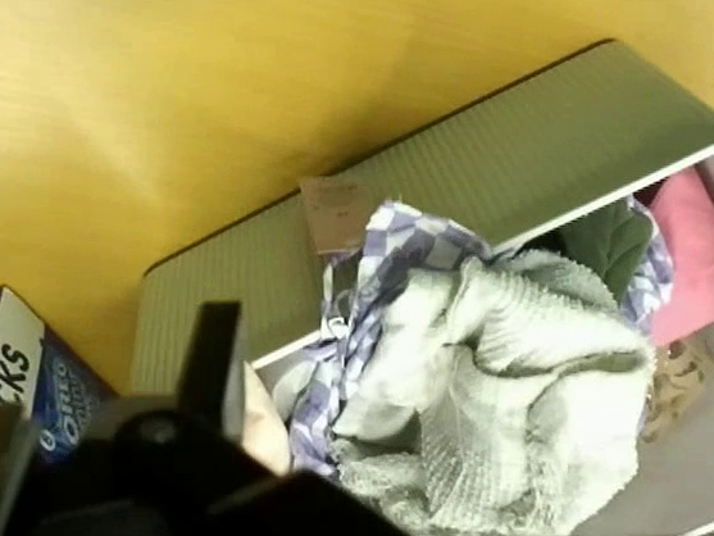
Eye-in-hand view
| larger camera distance the spot at pixel 149,349 or the spot at pixel 559,278 | the spot at pixel 149,349 |
| the spot at pixel 660,199 observed depth | 21.8 inches |
| the spot at pixel 622,116 depth (from camera) | 20.5 inches |
| measured depth of the spot at pixel 31,310 | 25.3 inches |
| depth at the spot at pixel 642,59 | 22.0 inches |
| the spot at pixel 372,101 depth | 23.3 inches |
| dist the spot at pixel 660,199 to the spot at pixel 372,101 | 7.3 inches |
| estimated 3D distance, the spot at pixel 622,116 to the spot at pixel 559,278 | 4.3 inches |
